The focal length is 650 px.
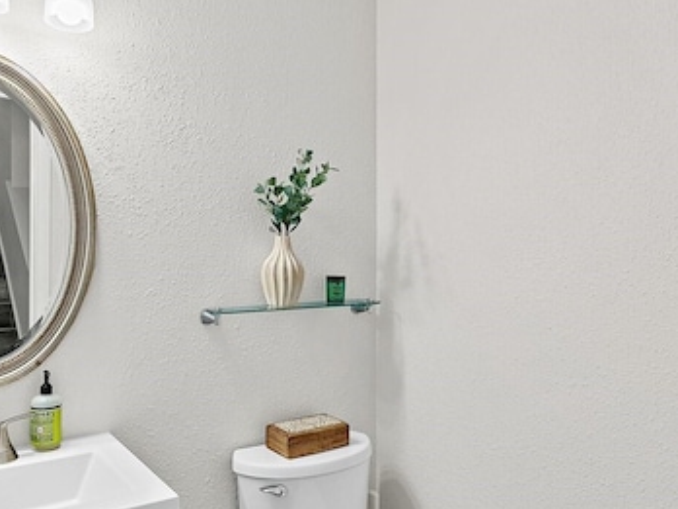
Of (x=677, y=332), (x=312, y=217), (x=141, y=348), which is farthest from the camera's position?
(x=312, y=217)

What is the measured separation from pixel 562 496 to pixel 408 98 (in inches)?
50.6

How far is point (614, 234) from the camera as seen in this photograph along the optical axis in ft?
5.30

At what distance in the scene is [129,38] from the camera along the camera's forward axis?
1754 millimetres

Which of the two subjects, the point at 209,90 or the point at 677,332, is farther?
the point at 209,90

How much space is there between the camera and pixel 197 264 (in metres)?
1.87

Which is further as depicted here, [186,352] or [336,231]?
[336,231]

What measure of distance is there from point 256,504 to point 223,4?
1.47 meters

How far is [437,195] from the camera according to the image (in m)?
2.06

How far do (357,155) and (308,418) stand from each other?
0.90 m

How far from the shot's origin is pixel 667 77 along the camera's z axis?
1514mm

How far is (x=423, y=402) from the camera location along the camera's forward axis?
83.1 inches

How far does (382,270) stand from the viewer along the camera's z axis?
7.45 ft

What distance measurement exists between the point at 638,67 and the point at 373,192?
951mm

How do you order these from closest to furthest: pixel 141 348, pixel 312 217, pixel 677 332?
pixel 677 332
pixel 141 348
pixel 312 217

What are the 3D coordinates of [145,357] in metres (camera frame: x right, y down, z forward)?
(-0.55, 0.29, 1.78)

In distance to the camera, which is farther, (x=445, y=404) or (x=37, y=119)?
(x=445, y=404)

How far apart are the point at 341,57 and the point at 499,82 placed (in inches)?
23.0

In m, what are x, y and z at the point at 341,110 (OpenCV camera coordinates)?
(0.01, -0.49, 2.21)

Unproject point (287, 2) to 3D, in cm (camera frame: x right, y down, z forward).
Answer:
(-17, -80, 207)

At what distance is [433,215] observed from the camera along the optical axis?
6.82 ft

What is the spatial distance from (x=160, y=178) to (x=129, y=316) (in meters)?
0.40

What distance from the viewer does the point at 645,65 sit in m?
1.55
